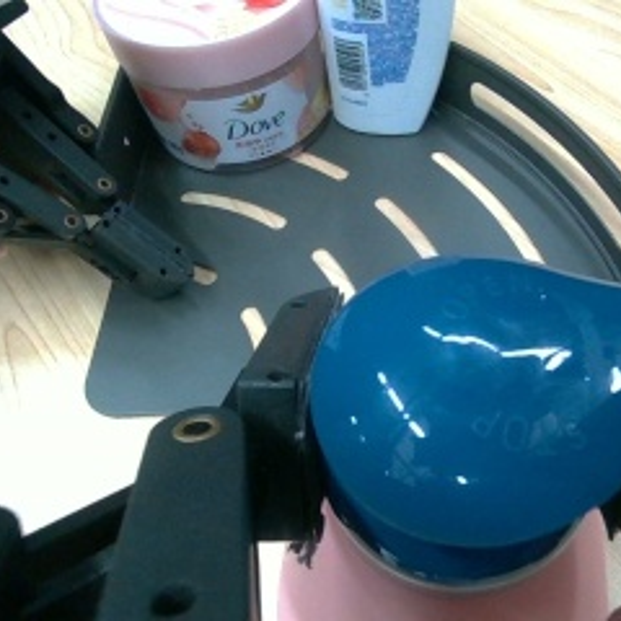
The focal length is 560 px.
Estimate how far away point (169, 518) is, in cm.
5.6
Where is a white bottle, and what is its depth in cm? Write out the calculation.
Pixel: (386, 34)
Edges: (329, 67), (441, 67)
Size in pixels = 441 - 329 = 112 px
Physical size ≈ 5.1 cm
Distance = focal length · physical size / size in pixels = 560 · 5.1 / 112 = 25.5 cm
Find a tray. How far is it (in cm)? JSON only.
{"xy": [495, 187], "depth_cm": 26.5}
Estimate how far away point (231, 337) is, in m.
0.229
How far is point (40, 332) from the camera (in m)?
0.236
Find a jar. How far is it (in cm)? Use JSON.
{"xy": [221, 58], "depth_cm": 22.0}
